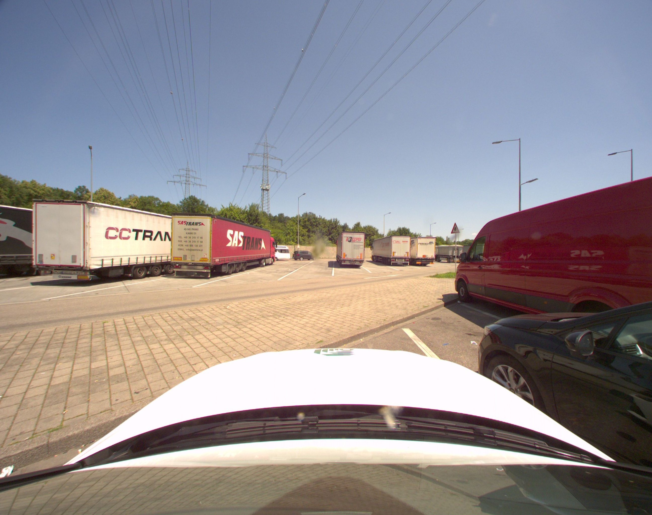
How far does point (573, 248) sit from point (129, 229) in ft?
59.6

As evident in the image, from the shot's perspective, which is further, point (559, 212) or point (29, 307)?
point (29, 307)

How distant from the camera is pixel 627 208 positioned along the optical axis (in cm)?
331

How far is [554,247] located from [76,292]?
633 inches

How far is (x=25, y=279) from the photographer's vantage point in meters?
13.8

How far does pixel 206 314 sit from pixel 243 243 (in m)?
15.3

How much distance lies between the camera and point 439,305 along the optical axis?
7.23m

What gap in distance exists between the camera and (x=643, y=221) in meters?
3.13

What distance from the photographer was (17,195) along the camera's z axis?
71.8 m

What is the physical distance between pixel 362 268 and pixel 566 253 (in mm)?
22996

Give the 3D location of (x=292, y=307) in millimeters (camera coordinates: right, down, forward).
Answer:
(-1046, 1387, 6637)

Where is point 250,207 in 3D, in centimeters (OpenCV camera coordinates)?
(-1460, -879, 4463)

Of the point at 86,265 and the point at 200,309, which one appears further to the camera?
the point at 86,265

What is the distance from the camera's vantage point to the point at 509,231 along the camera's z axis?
5750 millimetres

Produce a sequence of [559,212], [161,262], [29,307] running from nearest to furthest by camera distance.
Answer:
[559,212], [29,307], [161,262]

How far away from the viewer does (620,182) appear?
11.2ft

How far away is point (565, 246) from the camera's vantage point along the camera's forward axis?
13.9 ft

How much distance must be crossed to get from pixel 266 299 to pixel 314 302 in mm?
1525

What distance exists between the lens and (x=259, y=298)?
7636 mm

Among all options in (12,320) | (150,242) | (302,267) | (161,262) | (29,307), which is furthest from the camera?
(302,267)

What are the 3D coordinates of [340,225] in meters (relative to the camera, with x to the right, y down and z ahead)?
(2.55, -7.99, 63.98)

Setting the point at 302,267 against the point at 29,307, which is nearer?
the point at 29,307

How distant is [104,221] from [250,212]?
3314 cm
